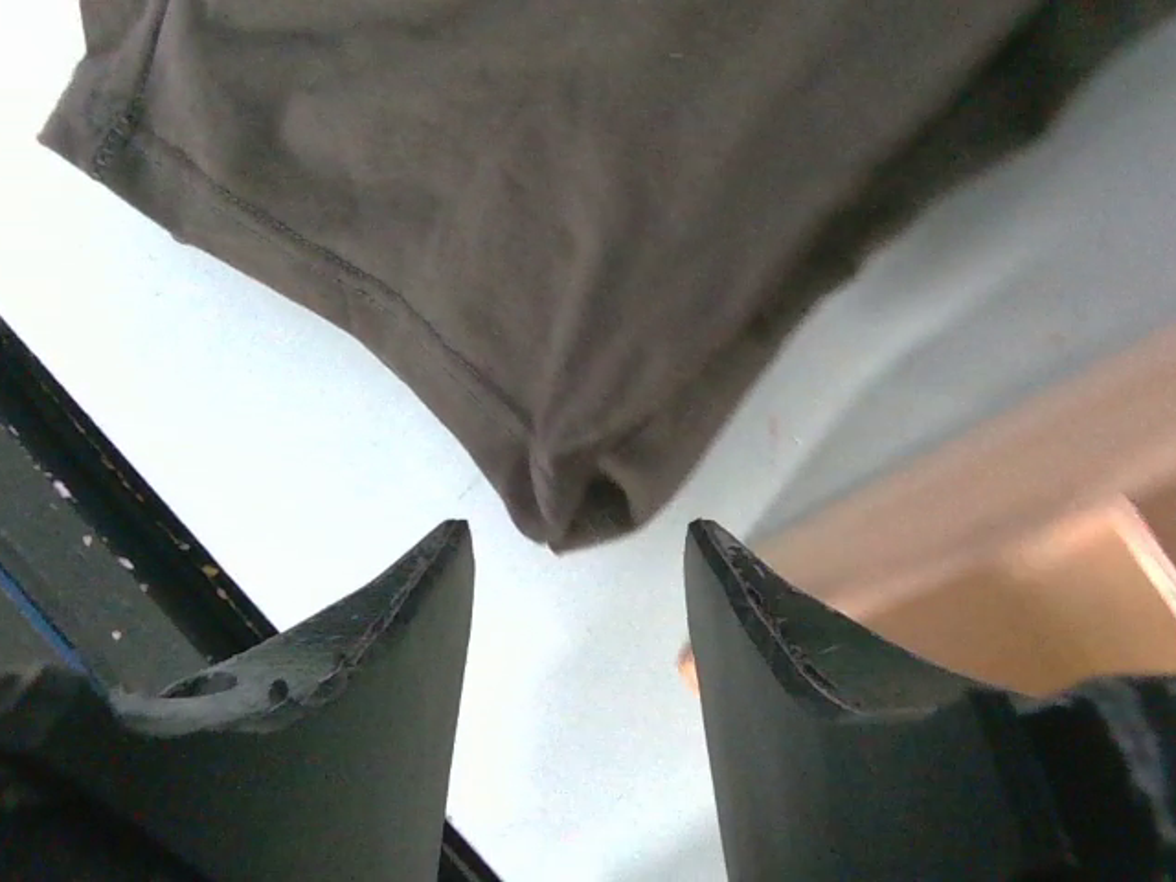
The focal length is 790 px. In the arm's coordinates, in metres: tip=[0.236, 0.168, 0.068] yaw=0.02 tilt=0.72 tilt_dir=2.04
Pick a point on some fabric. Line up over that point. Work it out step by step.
Fabric: at (561, 188)
Going straight down, the gripper lands at: (644, 474)
Error right in the picture ~ -0.021 m
Error up in the picture ~ 0.065 m
Picture right, in the arm's axes = (cos(yaw), sin(yaw)) = (cos(0.02), sin(0.02)) = (1.000, 0.020)
Picture up, in the arm's axes = (-sin(yaw), cos(yaw)) = (-0.020, 1.000)
Move = error right * picture right + error up * picture up = -0.021 * (1.000, 0.020) + 0.065 * (-0.020, 1.000) = (-0.022, 0.065) m
Target = tip + move = (0.236, 0.168) + (-0.022, 0.065) = (0.214, 0.233) m
Length of the move = sqrt((-0.022)**2 + 0.065**2) = 0.069 m
Lined up before the move (within 0.02 m)? 0.069 >= 0.02, so no
